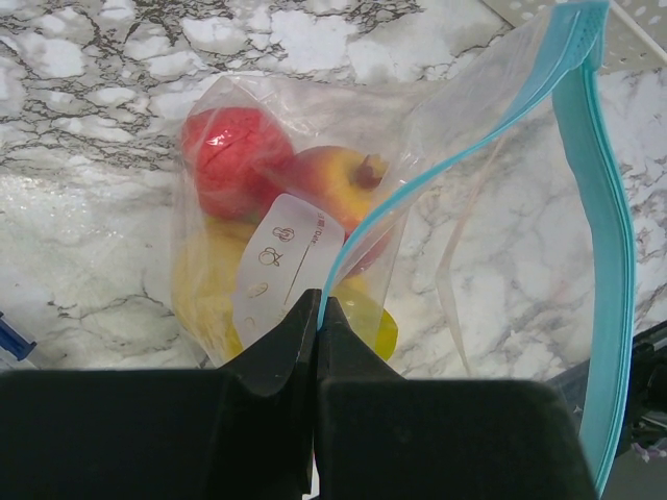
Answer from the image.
Depth ordering question: point (501,365) in front of point (449,466) relative to the camera? Yes or no?
no
Depth ordering question: point (218,151) in front of point (616,64) relative to the camera? Yes or no?
yes
Depth ordering question: point (167,192) in front of point (511,214) relative to the camera? Yes or no?
yes
distance camera point (635,133)
approximately 44.5 cm
Estimate the real-world distance between point (511,214) and point (501,365).
approximately 15.3 cm
